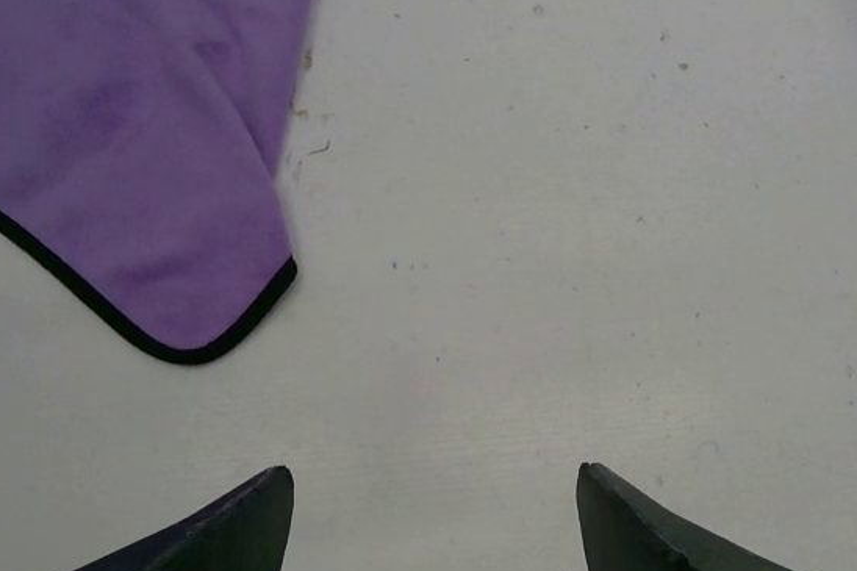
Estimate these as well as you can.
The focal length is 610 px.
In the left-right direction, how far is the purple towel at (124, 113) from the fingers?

My estimate is 200 mm to the left.

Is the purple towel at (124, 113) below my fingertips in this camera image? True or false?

False.

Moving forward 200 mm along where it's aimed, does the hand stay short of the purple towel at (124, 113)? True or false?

true

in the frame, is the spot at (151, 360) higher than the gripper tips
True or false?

True.

